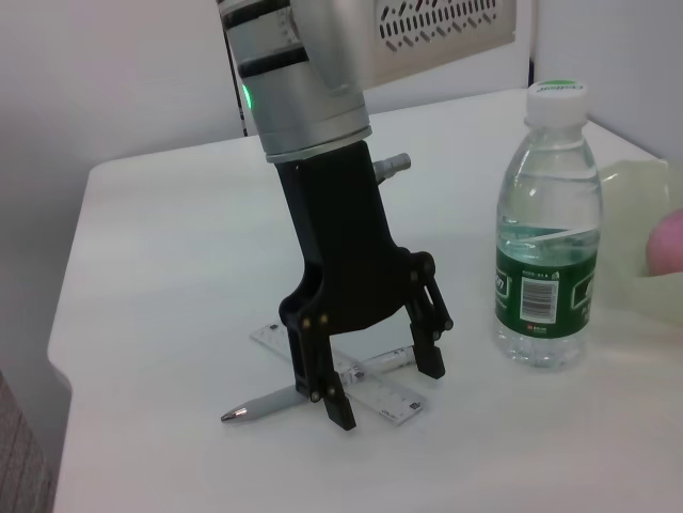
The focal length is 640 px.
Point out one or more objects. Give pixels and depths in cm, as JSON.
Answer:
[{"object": "upright bottle", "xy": [541, 229], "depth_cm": 36.9}]

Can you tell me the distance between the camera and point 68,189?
0.840m

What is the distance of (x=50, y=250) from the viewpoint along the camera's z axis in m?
0.872

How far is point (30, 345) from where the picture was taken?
3.052 ft

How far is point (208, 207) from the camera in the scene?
0.683 meters

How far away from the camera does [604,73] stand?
756mm

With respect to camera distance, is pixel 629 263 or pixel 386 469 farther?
pixel 629 263

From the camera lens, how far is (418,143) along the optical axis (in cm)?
78.2

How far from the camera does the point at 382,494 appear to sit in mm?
348

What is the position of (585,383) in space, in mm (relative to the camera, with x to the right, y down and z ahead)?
(147, 78, 406)

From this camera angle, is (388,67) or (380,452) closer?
(388,67)

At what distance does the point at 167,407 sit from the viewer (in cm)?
42.3

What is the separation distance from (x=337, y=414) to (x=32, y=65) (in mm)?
626

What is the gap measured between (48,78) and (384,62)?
0.638m

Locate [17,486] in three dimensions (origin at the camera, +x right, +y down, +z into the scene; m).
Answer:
(-0.686, 0.474, 1.350)

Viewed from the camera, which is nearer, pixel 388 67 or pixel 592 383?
pixel 388 67

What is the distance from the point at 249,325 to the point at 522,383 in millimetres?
205

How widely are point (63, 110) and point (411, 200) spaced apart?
1.483ft
